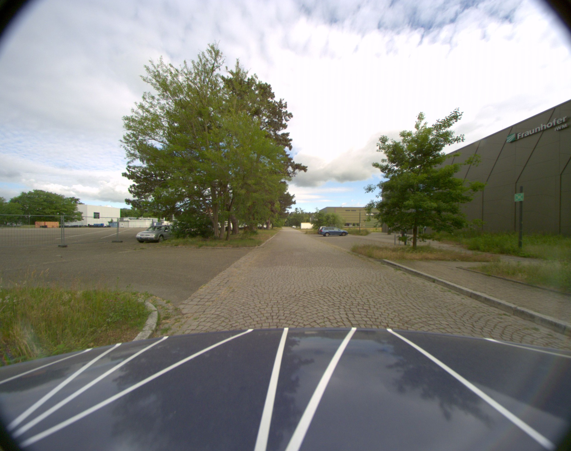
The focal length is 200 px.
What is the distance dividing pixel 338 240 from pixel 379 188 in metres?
13.2

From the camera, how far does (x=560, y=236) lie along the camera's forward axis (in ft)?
46.0

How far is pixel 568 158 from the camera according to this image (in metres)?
13.7

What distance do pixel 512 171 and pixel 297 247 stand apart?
19571mm

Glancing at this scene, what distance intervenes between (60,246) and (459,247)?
28402 millimetres

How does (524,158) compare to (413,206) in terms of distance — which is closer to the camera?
(413,206)

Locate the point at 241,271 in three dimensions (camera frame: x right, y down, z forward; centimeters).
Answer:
(-171, 165, 756)

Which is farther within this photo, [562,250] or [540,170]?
[540,170]

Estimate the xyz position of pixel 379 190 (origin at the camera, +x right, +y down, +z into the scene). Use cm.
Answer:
(499, -201, 1080)

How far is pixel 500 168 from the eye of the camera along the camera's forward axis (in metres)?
18.0

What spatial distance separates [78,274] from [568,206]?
27102 millimetres

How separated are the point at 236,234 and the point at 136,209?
34.2ft

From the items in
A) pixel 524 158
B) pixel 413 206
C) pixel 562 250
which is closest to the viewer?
pixel 413 206

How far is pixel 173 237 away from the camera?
680 inches

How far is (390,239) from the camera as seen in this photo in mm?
22515

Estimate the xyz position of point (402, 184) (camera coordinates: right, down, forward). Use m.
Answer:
(5.46, -2.04, 9.41)

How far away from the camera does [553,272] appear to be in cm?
508

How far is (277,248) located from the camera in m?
15.1

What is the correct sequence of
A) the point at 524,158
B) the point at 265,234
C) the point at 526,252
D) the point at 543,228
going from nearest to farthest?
the point at 526,252, the point at 543,228, the point at 524,158, the point at 265,234

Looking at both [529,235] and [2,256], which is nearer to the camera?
[2,256]

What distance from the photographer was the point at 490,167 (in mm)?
18944

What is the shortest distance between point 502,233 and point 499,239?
15.0ft

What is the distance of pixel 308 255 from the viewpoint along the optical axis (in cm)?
1082
